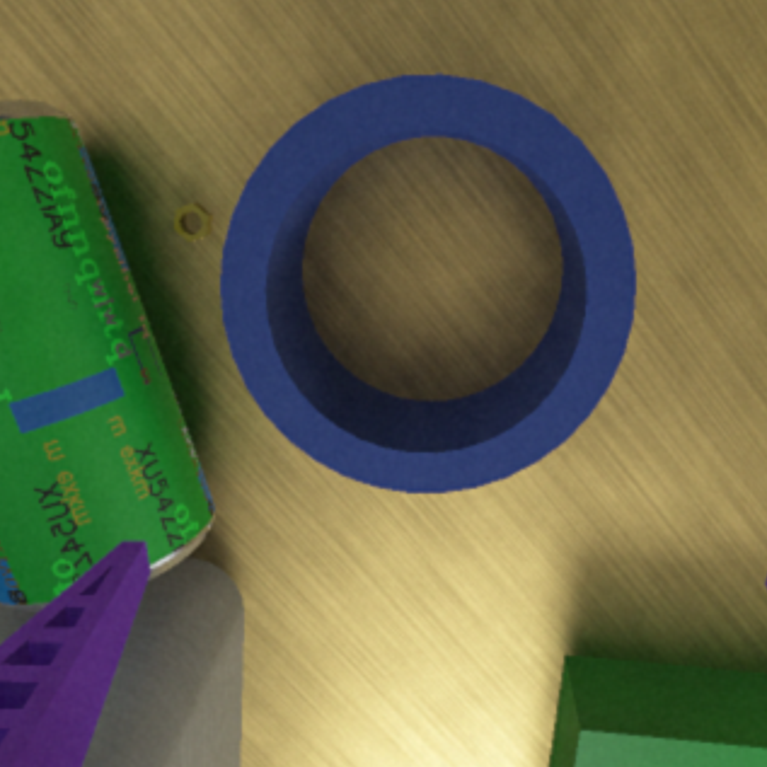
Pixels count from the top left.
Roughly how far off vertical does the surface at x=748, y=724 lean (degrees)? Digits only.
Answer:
0
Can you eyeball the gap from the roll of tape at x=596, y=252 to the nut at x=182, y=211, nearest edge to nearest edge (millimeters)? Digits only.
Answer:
17
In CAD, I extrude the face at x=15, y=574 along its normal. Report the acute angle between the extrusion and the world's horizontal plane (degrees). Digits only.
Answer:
75
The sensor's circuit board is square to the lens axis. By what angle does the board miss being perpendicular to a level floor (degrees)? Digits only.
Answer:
74
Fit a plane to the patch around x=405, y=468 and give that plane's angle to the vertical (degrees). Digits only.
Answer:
90
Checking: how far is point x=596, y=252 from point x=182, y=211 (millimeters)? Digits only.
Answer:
119
